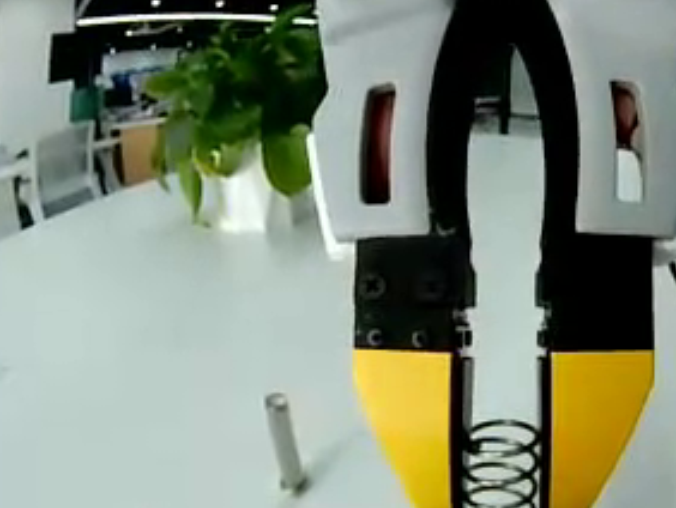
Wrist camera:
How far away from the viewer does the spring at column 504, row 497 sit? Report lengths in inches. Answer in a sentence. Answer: The depth is 4 inches.
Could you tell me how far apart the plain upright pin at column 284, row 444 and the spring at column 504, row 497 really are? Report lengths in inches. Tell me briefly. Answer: About 6 inches apart.
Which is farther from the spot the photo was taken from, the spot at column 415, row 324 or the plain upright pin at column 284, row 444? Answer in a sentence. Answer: The plain upright pin at column 284, row 444 is further.
